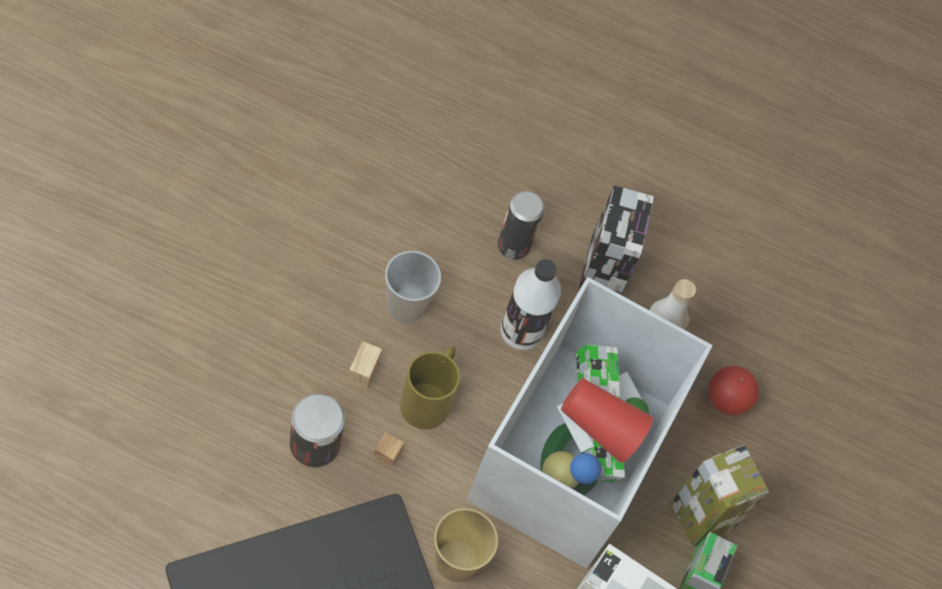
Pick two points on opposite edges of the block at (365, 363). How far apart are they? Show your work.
Real size: about 6.3 cm
Endpoints: (356, 384), (373, 345)
Apparent size = sqrt((373 - 356)^2 + (384 - 345)^2) = 43 px
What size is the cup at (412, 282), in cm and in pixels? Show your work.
Real size: about 10.9 cm
Endpoints: (412, 251), (412, 322)
Apparent size = 322 - 251 = 71 px
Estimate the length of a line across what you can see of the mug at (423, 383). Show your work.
Real size: about 7.7 cm
Endpoints: (406, 379), (456, 392)
Apparent size = sqrt((456 - 406)^2 + (392 - 379)^2) = 52 px
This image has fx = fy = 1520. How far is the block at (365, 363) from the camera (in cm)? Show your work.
Depth = focal length * real size / apparent size = 1520 * 6.3 / 43 = 222.7 cm
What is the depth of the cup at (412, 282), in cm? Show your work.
Depth = focal length * real size / apparent size = 1520 * 10.9 / 71 = 233.4 cm
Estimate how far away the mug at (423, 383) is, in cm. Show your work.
Depth = focal length * real size / apparent size = 1520 * 7.7 / 52 = 225.1 cm
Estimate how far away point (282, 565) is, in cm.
212.6
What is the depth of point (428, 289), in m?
2.313
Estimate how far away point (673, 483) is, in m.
2.275
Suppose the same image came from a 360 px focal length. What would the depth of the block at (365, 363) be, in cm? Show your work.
Depth = focal length * real size / apparent size = 360 * 6.3 / 43 = 52.7 cm
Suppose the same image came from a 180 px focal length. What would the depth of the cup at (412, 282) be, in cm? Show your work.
Depth = focal length * real size / apparent size = 180 * 10.9 / 71 = 27.6 cm
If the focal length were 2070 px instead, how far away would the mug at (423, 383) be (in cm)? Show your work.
Depth = focal length * real size / apparent size = 2070 * 7.7 / 52 = 306.5 cm
